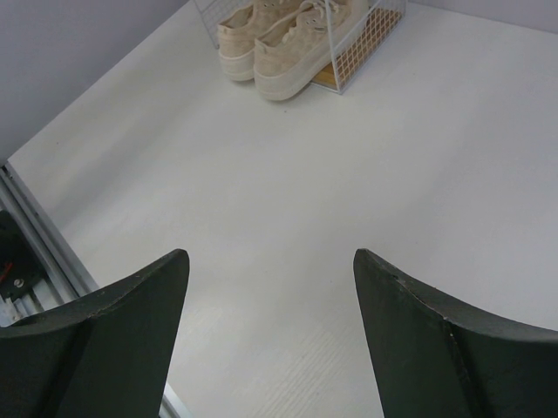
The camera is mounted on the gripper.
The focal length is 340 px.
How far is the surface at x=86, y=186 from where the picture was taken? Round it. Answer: 61 cm
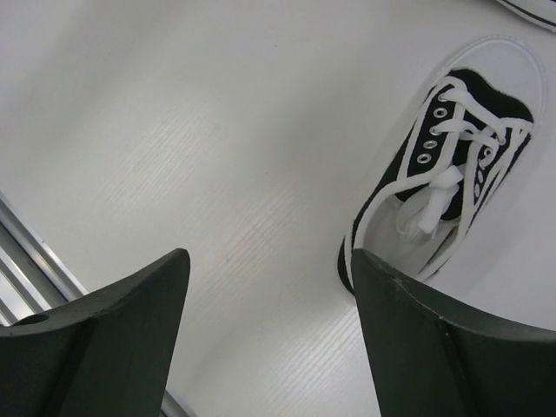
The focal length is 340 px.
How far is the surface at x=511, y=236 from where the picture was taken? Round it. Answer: 29 cm
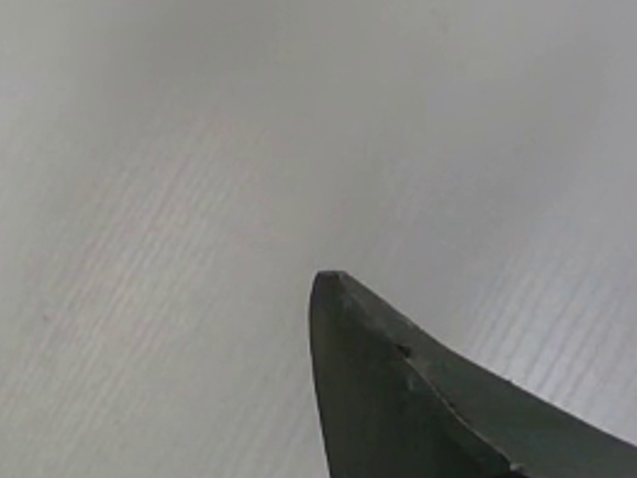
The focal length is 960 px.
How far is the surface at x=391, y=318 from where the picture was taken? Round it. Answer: 12 cm
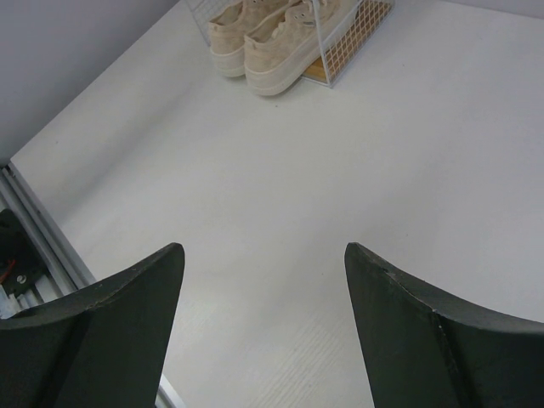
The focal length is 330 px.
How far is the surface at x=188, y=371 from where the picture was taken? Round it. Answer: 40 cm
